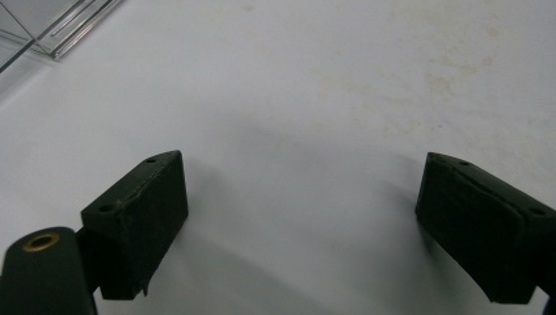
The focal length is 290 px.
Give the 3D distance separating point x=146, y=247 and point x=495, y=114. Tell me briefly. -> In the real scene, point x=146, y=247 and point x=495, y=114 are separated by 5.7 inches, point to point.
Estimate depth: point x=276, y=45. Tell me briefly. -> Point x=276, y=45 is at a depth of 5.6 inches.
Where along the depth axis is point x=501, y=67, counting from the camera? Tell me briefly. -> The depth of point x=501, y=67 is 5.4 inches.
